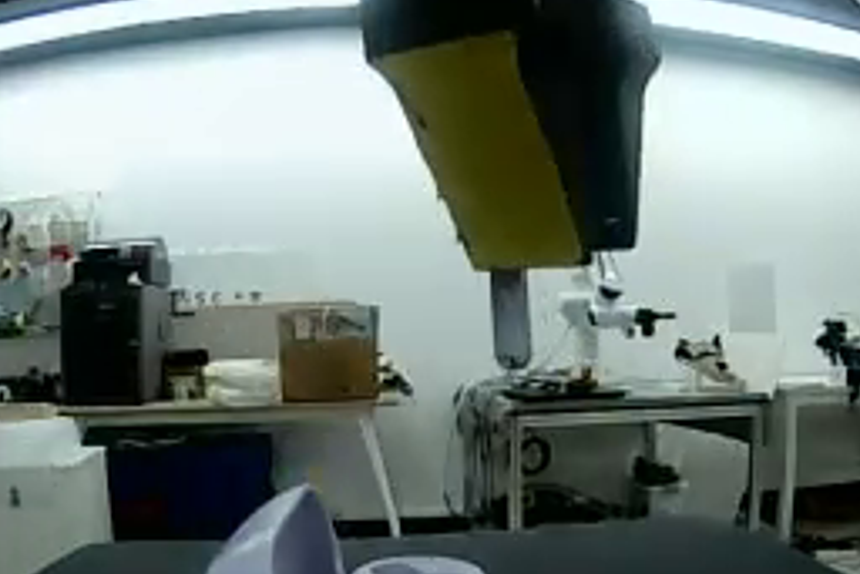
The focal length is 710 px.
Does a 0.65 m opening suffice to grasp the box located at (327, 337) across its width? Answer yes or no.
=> yes
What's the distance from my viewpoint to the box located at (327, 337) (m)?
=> About 2.48 m from the camera.
